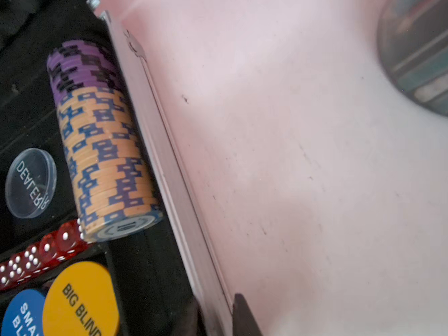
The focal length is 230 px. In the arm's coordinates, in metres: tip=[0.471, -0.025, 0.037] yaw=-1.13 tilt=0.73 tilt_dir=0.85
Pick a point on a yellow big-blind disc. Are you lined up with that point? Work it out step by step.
Yellow big-blind disc: at (80, 309)
Where the gripper would land, going straight down: (217, 307)
Offset right in the picture ≈ -0.078 m
Offset up in the picture ≈ -0.011 m
Picture right, in the arm's axes = (cos(yaw), sin(yaw)) = (cos(-1.13), sin(-1.13)) = (0.427, -0.904)
Picture up, in the arm's axes = (-sin(yaw), cos(yaw)) = (0.904, 0.427)
Move = offset right × picture right + offset up × picture up = -0.078 × (0.427, -0.904) + (-0.011) × (0.904, 0.427) = (-0.043, 0.066) m
New position = tip + move = (0.471, -0.025) + (-0.043, 0.066) = (0.428, 0.041) m
Distance to move = √((-0.043)² + 0.066²) = 0.079 m
Lined up (within 0.02 m)? 0.079 ≥ 0.02, so no
